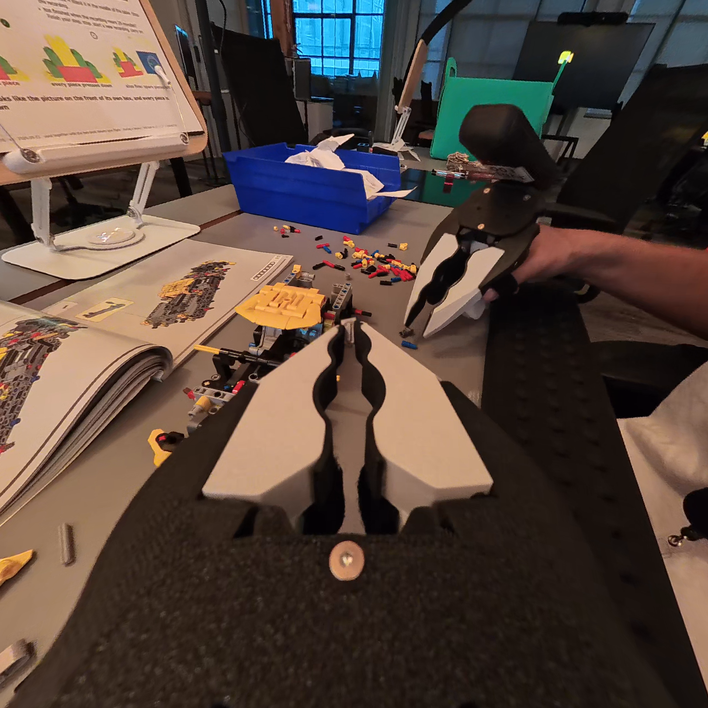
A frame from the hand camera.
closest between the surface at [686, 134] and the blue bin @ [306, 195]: blue bin @ [306, 195]
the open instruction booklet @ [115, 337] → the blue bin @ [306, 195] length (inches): 16.1
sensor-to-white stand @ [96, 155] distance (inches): 13.1
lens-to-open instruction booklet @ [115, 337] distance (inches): 9.8
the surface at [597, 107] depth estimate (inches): 179.7
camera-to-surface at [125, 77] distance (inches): 14.8
